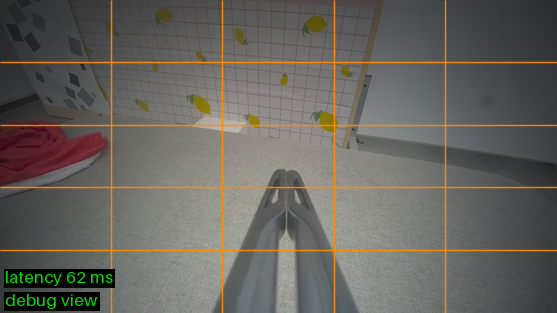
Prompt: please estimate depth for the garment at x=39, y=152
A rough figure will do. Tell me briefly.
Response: 31 cm from the camera.

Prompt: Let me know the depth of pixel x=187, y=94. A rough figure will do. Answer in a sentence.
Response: I'd say 101 cm.

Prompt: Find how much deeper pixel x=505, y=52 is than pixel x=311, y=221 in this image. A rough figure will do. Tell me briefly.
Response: By about 70 cm.

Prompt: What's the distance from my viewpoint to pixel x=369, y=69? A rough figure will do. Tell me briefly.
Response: Somewhere near 92 cm.

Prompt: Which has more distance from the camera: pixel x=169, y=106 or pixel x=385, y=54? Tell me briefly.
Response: pixel x=169, y=106

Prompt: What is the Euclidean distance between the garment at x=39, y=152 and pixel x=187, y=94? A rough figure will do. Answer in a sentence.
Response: That's roughly 75 cm.

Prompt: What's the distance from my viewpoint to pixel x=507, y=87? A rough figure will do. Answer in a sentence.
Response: Its depth is about 83 cm.

